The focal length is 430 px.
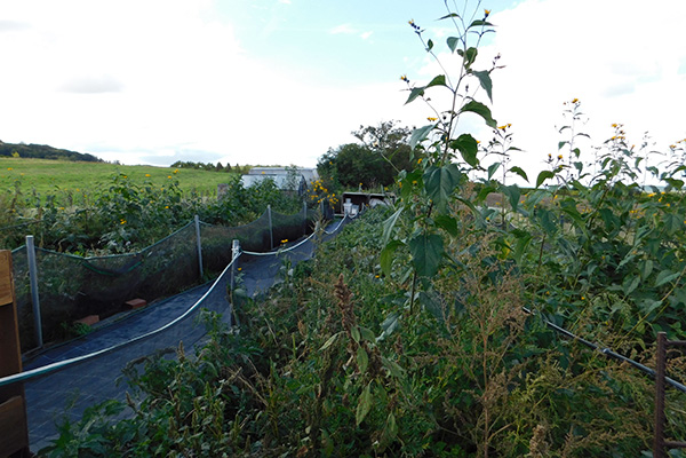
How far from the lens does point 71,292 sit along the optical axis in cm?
486

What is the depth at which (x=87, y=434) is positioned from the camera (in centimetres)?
170

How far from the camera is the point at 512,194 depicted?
81.3 inches

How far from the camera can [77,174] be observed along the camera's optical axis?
25047mm

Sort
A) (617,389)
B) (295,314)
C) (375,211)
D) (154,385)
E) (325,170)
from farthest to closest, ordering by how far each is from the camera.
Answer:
(325,170) > (375,211) > (295,314) > (154,385) > (617,389)

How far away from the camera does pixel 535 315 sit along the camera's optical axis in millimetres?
2064

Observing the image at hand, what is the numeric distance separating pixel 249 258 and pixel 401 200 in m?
2.17

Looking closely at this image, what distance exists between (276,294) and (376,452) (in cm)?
213

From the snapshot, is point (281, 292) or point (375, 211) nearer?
point (281, 292)

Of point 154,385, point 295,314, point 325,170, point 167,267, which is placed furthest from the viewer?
point 325,170

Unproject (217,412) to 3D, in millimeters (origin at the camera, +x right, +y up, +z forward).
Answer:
(-526, -770, 1808)

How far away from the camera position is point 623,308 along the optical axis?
8.00 ft

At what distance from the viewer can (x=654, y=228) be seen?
2.75 metres

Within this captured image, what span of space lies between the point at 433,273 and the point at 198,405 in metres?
1.16

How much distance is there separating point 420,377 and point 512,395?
454 mm

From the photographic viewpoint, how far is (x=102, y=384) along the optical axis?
6.37 feet

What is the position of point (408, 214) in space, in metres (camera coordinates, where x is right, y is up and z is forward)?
(0.39, 0.09, 2.58)

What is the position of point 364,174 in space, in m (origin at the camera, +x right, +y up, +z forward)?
(1.11, 2.85, 22.59)

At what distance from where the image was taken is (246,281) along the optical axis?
3.88 meters

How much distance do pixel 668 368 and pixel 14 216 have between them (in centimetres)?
803

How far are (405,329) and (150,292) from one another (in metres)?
4.86

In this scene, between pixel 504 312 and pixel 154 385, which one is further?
pixel 154 385
